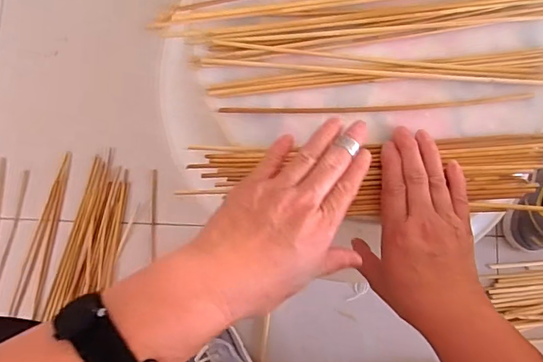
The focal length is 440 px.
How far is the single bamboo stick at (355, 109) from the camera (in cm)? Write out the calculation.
Edge pixels: (219, 113), (525, 99)
Real size ~ 27.1 cm
Apparent size = sqrt((525 - 219)**2 + (113 - 99)**2) = 306 px
Distance = focal length * real size / apparent size = 440 * 27.1 / 306 = 39.0 cm
